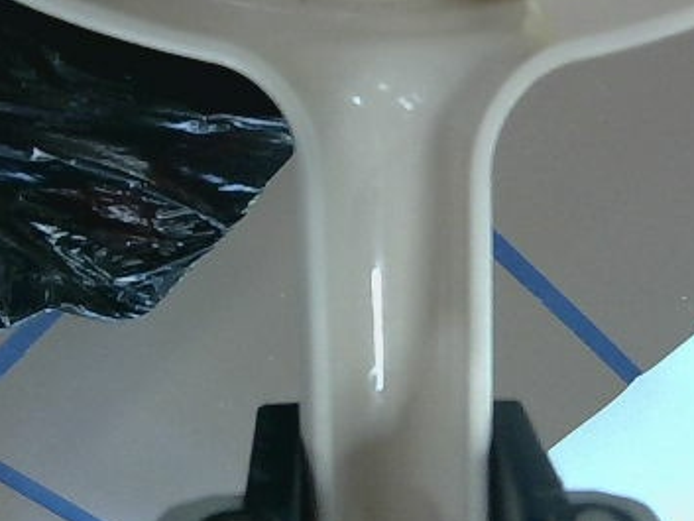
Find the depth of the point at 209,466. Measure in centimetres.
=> 44.3
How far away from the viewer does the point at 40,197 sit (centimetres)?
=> 26.6
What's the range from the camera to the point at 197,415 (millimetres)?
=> 428
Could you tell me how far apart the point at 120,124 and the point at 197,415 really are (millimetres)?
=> 202
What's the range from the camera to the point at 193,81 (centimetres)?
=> 25.9
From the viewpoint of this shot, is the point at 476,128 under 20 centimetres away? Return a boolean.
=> True
